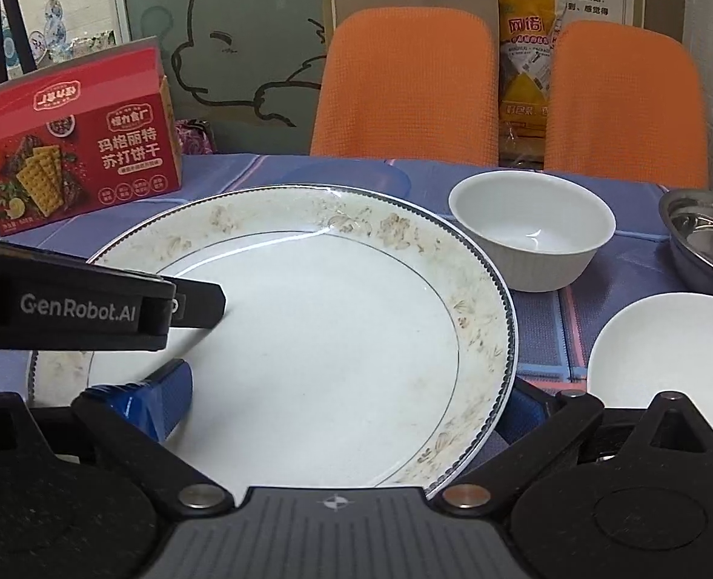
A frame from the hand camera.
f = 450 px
### Camera-to-spot at pixel (259, 452) range?
approximately 5.0 inches

### Please report the distance between the lens and the spot at pixel (112, 216).
approximately 16.0 inches

### what depth is the spot at pixel (394, 255) at
approximately 7.1 inches

### Looking at this photo, what's the depth of the spot at pixel (642, 305)?
approximately 8.8 inches

### Give me the range from the camera to the spot at pixel (220, 345).
approximately 6.2 inches

### please estimate depth for the spot at pixel (223, 22)
approximately 51.0 inches

### In this picture, how far from the camera is the spot at pixel (374, 338)?
approximately 6.2 inches

### If I drew a straight line from the spot at pixel (220, 345) to the spot at pixel (259, 452), how long would it be?
approximately 1.8 inches

